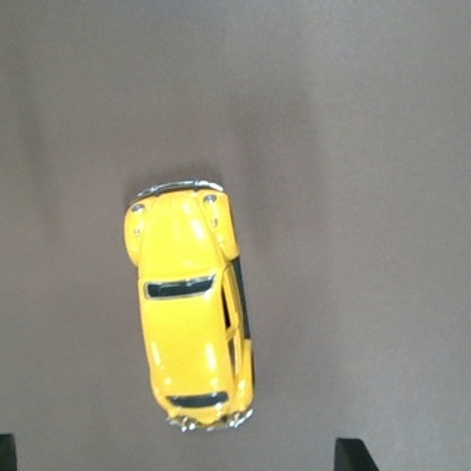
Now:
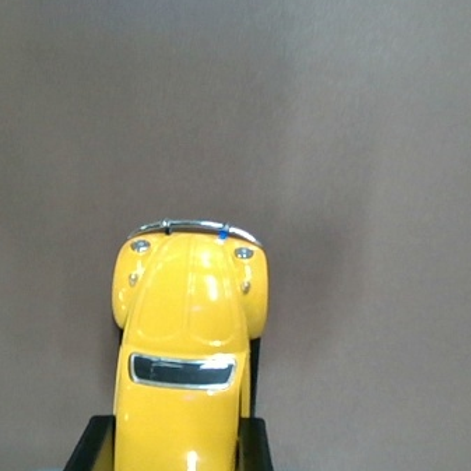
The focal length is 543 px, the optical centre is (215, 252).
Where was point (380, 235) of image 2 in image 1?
[314, 207]
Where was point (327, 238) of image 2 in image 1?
[277, 219]
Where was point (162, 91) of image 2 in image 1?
[133, 148]
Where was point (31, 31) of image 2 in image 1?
[33, 132]
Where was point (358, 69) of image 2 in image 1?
[265, 92]
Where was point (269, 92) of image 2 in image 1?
[206, 128]
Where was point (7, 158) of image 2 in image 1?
[43, 223]
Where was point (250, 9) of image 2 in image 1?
[176, 72]
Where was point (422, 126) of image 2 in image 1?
[323, 120]
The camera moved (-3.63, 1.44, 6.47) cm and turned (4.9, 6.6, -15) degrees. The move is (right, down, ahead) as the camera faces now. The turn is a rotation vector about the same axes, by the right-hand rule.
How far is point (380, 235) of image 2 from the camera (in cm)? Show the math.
Same point in image 1: (314, 207)
Lens distortion: small
Without the rotation = (314, 207) rotated by (-4.9, -6.6, 15) degrees = (253, 272)
Disparity in x = 253 − 380 = -127 px
Pixels from centre = 253 − 215 = 38 px
Depth = (focal length × move right − pixels from centre × move ahead) / disparity = (543 × (-3.63) − 38 × 6.47) / (-127) = (-1971.09 − 245.86) / (-127) = -2216.95 / (-127) = 17.5 cm
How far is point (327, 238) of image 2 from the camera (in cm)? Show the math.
Same point in image 1: (277, 219)
Lens distortion: small
Without the rotation = (277, 219) rotated by (-4.9, -6.6, 15) degrees = (215, 274)
Disparity in x = 215 − 327 = -112 px
Pixels from centre = 215 − 215 = 0 px
Depth = (focal length × move right − pixels from centre × move ahead) / disparity = (543 × (-3.63) − 0 × 6.47) / (-112) = (-1971.09 − 0) / (-112) = -1971.09 / (-112) = 17.6 cm
